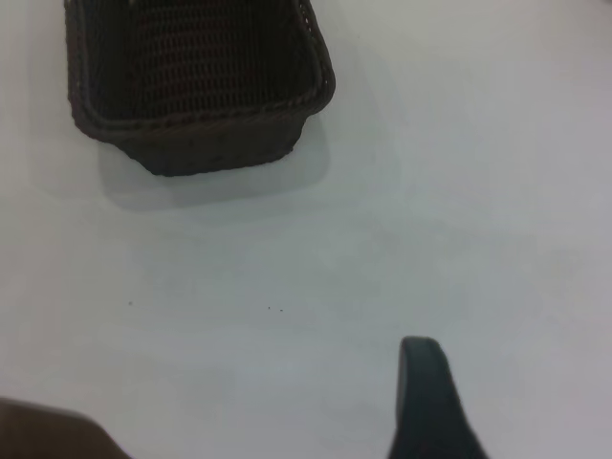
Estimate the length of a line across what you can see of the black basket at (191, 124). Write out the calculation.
Real size ~ 19.9 cm
Opposite edges: (68, 88), (335, 88)
Size in pixels = 335 - 68 = 267 px
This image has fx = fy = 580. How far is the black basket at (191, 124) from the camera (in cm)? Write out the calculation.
Depth = focal length * real size / size in pixels = 580 * 19.9 / 267 = 43.2 cm
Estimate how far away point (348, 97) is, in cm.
58.2
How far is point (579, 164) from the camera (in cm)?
55.7
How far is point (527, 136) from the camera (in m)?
0.571
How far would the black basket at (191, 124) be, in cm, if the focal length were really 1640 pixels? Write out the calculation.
Depth = focal length * real size / size in pixels = 1640 * 19.9 / 267 = 122.2 cm
